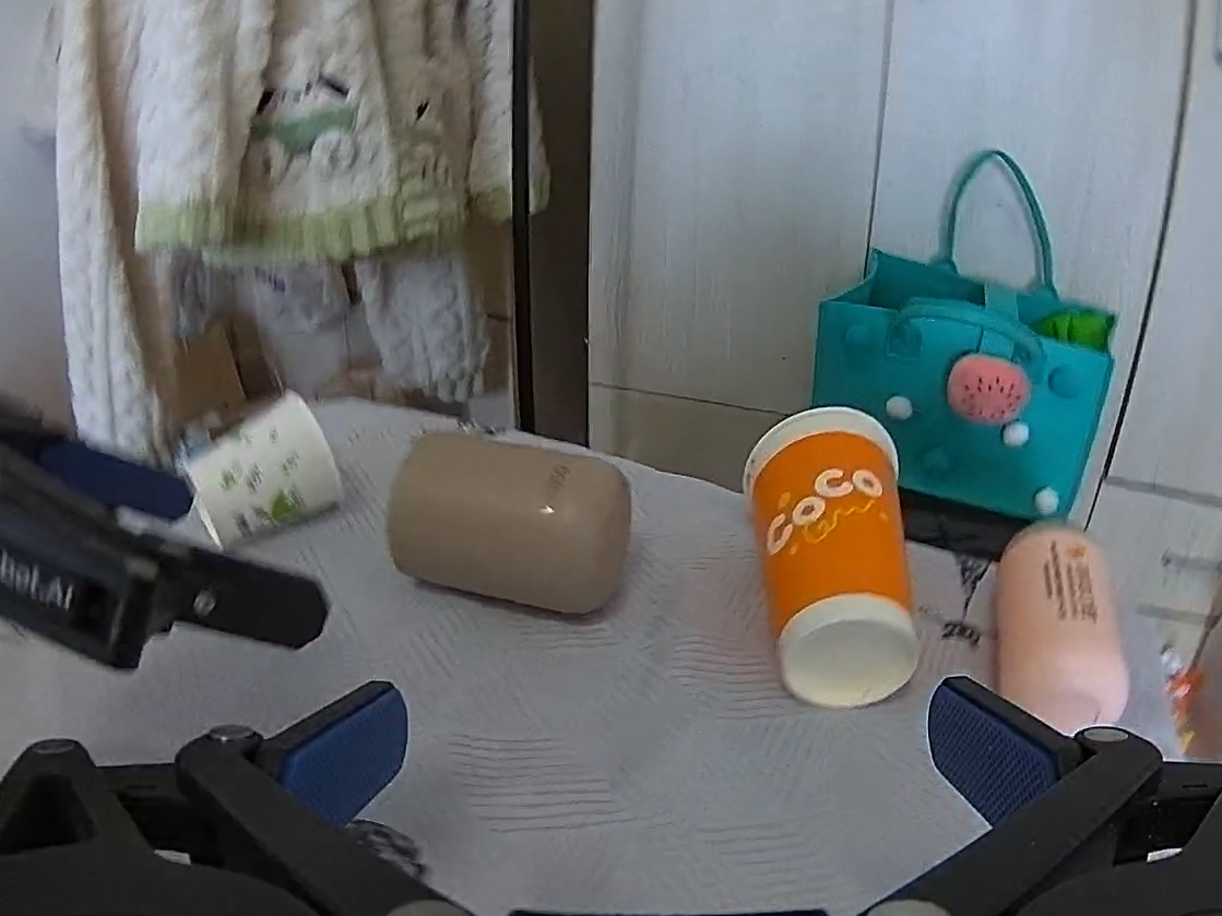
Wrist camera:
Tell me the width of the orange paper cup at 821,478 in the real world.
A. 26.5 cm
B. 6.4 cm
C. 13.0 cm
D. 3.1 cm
B
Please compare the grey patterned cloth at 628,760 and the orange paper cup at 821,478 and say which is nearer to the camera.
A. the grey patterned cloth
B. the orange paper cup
A
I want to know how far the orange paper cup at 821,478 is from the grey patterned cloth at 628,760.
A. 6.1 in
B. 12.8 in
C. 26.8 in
A
